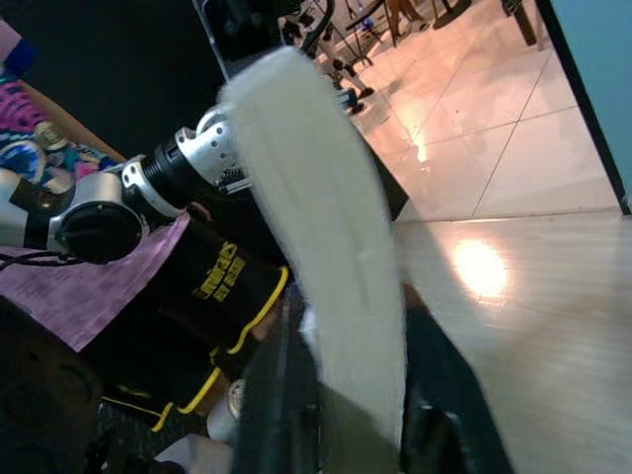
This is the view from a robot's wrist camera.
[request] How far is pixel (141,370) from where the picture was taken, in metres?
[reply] about 0.892 metres
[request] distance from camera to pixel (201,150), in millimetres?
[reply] about 324 millimetres
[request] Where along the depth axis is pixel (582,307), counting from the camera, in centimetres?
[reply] about 86.3 centimetres
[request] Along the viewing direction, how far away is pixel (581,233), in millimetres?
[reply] about 929 millimetres
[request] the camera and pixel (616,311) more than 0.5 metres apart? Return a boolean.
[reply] true
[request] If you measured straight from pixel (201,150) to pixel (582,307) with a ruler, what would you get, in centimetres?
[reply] about 89.0 centimetres
